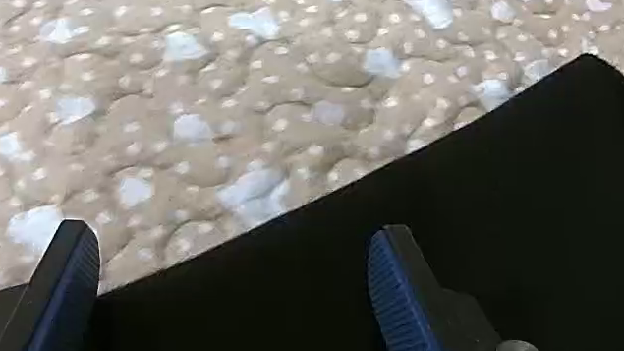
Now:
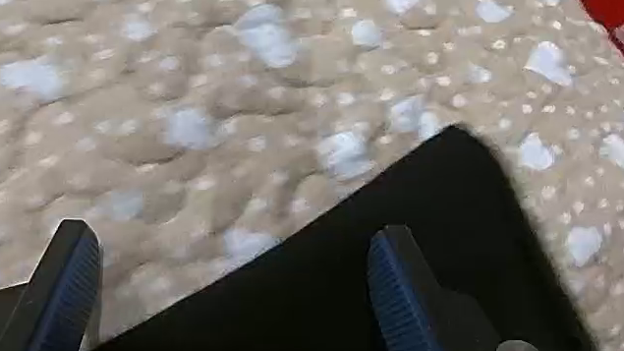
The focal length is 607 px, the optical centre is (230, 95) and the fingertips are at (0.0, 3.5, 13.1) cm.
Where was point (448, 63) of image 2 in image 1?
[565, 38]
